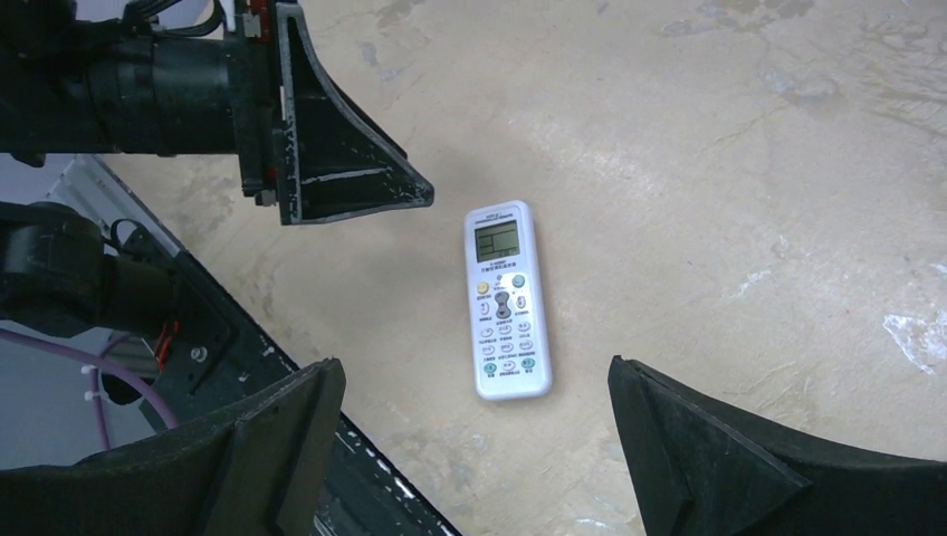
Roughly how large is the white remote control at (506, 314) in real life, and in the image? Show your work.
True span ~ 12.9 cm
Edge pixels: (496, 206), (515, 397)
Apparent span = sqrt((515 - 496)**2 + (397 - 206)**2) = 192 px
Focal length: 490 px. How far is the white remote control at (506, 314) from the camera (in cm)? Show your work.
Distance from the camera = focal length * true span / apparent span = 490 * 12.9 / 192 = 32.9 cm
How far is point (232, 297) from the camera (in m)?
0.444
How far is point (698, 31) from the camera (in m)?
0.338
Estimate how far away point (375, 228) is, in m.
0.399
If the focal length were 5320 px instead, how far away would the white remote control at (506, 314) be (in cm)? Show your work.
Distance from the camera = focal length * true span / apparent span = 5320 * 12.9 / 192 = 357.4 cm
